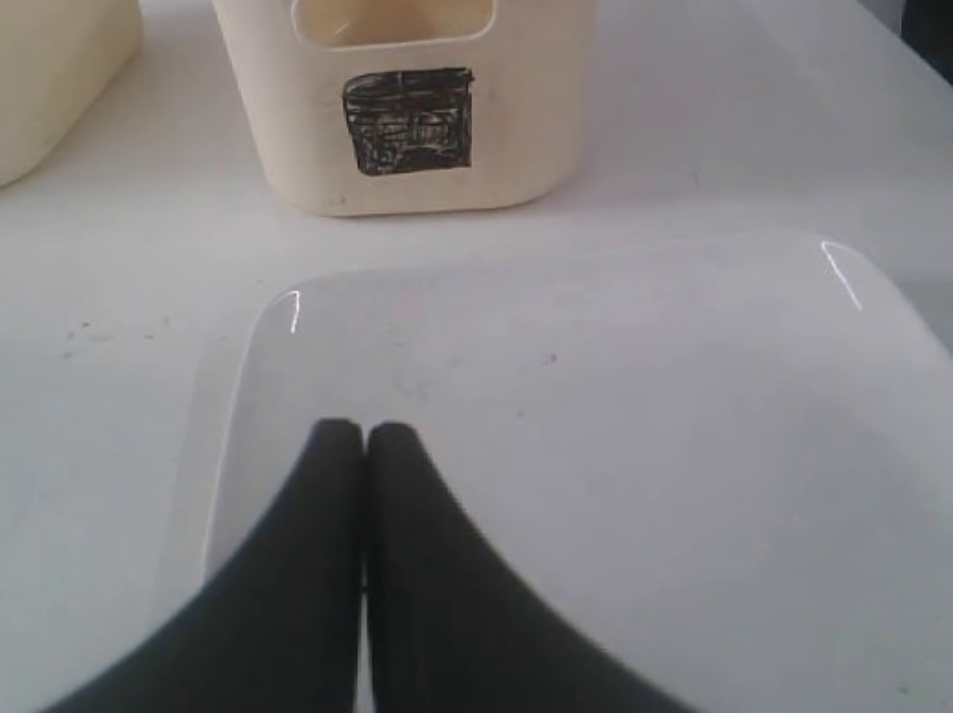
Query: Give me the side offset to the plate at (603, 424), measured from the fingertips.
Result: right 9.0 cm
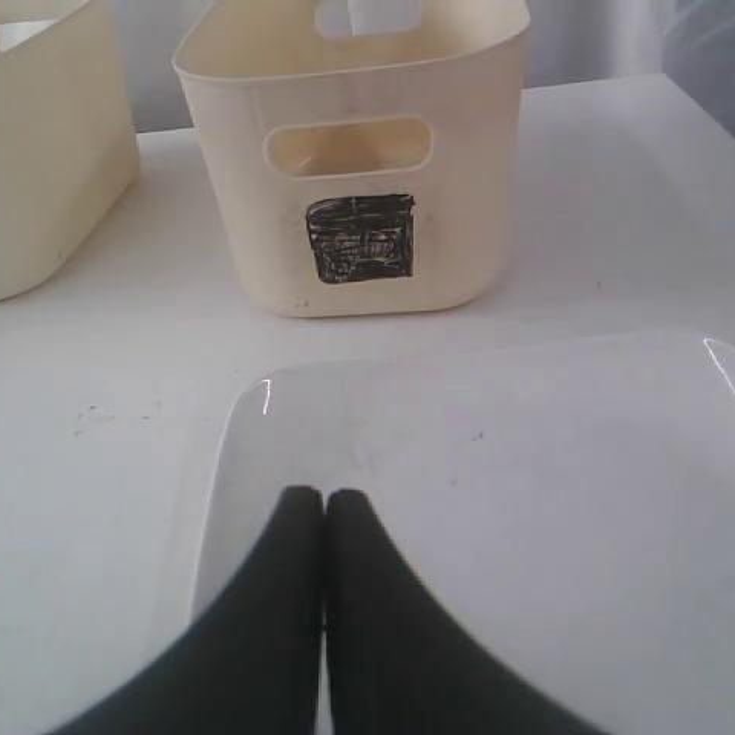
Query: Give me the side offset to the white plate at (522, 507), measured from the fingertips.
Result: right 8.8 cm
